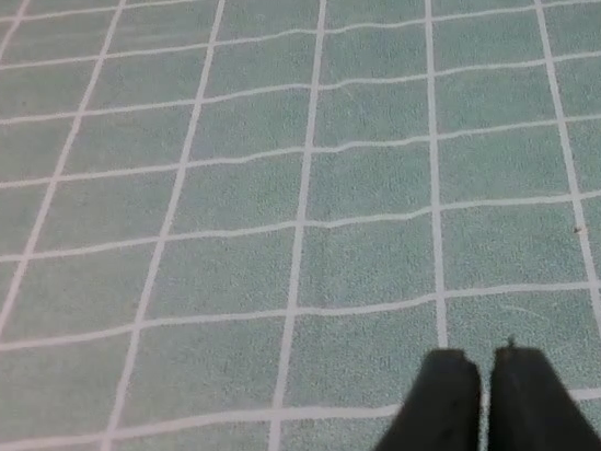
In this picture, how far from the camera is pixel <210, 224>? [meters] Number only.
0.34

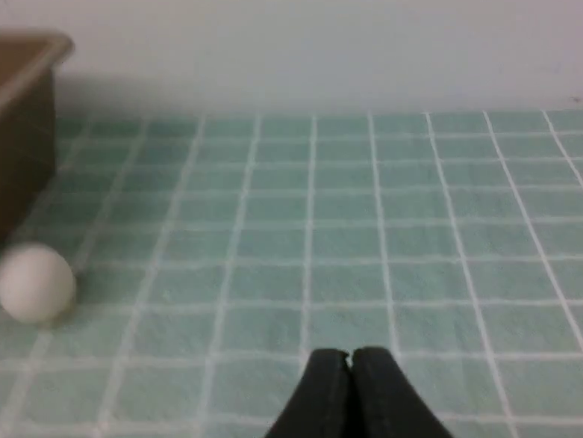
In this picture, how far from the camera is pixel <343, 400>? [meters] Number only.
0.09

